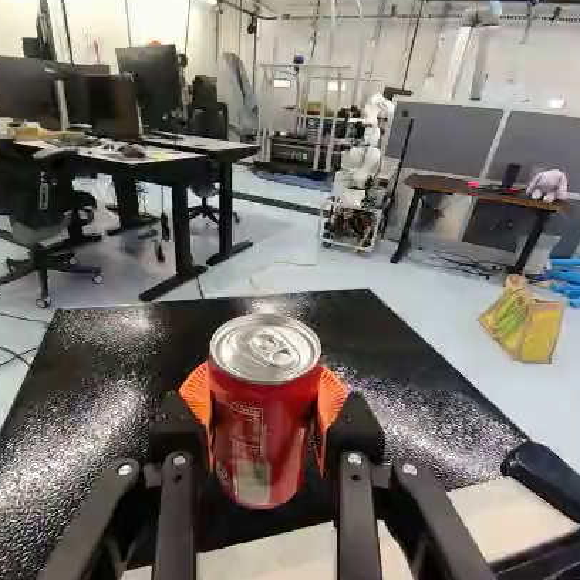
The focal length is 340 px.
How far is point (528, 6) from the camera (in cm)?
503.3
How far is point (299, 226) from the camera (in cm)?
351.1
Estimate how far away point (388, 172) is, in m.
2.81
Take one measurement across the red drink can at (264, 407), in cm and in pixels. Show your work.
Actual size ~ 11.3 cm
Endpoints: (264, 314), (264, 508)
Size in the image = 508 - 314 = 194 px
